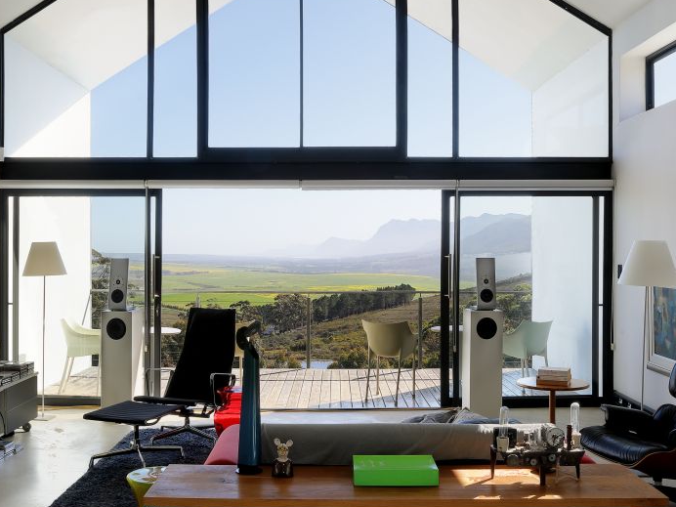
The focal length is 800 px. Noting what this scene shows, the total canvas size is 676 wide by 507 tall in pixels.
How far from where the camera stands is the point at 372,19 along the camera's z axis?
23.6ft

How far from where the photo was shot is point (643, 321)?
6642 millimetres

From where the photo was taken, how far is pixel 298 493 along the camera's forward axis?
2.92 m

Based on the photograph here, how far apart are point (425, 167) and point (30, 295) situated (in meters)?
3.76

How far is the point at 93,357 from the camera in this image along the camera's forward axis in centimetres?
708

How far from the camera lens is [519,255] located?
726cm

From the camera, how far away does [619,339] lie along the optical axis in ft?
23.6

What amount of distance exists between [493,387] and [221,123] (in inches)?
132

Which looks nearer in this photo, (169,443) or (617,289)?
(169,443)

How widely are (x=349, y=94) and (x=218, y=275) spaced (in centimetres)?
240

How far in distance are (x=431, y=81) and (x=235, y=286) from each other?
2798 millimetres

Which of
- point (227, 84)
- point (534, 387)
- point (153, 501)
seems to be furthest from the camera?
point (227, 84)

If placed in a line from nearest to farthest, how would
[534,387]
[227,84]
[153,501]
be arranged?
[153,501]
[534,387]
[227,84]

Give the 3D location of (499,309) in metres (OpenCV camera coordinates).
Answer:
(1.43, 0.49, 7.14)

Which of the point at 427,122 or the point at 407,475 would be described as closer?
the point at 407,475

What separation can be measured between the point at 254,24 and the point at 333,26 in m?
0.72

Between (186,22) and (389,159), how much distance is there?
224 centimetres

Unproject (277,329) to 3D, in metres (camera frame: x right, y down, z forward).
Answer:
(-0.60, 0.76, 8.00)

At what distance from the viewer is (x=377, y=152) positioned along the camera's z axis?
7.14 m

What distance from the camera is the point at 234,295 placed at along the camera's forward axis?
797 centimetres

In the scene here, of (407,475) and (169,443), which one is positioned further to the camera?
(169,443)

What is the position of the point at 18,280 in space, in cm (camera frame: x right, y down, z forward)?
(-291, 25, 713)

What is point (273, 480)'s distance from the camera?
3100 mm
